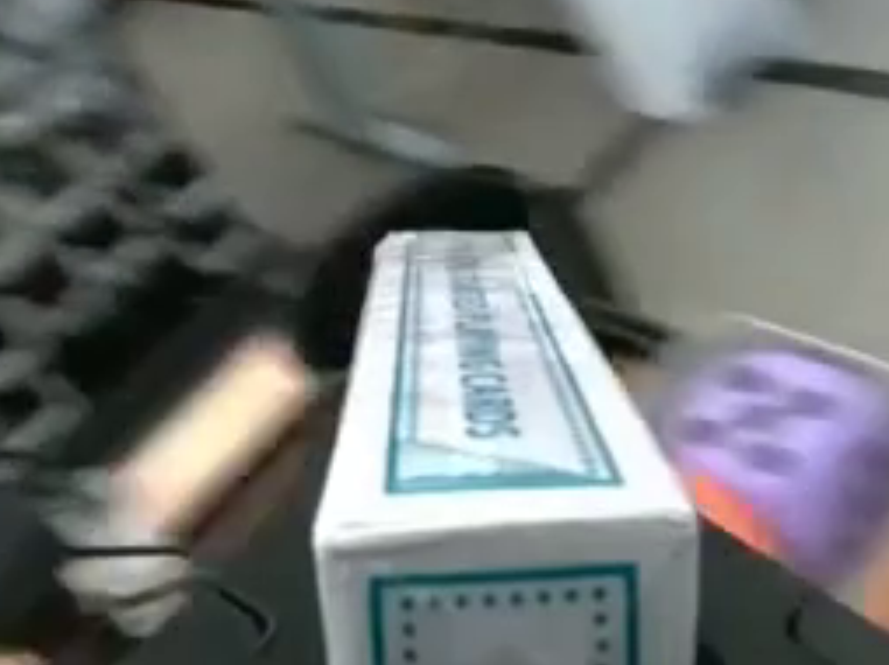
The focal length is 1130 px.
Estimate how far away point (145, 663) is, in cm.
6.5
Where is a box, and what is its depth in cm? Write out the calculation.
Location: (505, 526)
Edge pixels: (320, 579), (694, 579)
Size in pixels = 694 - 320 = 374 px
Real size ≈ 1.9 cm
Distance = focal length · real size / size in pixels = 1130 · 1.9 / 374 = 5.7 cm
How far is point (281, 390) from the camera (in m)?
0.830
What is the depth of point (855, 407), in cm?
49.2
